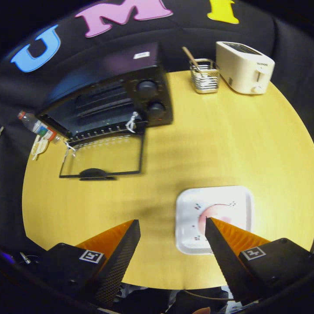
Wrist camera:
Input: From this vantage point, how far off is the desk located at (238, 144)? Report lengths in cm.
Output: About 29.3 cm.
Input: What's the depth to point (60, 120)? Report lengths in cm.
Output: Point (60, 120) sits about 33.3 cm away.
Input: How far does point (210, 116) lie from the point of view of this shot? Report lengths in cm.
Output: It's about 33.9 cm away.
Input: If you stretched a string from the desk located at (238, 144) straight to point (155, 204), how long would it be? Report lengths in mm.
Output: It comes to 248 mm.
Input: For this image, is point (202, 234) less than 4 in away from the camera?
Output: no
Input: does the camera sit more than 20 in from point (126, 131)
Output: no
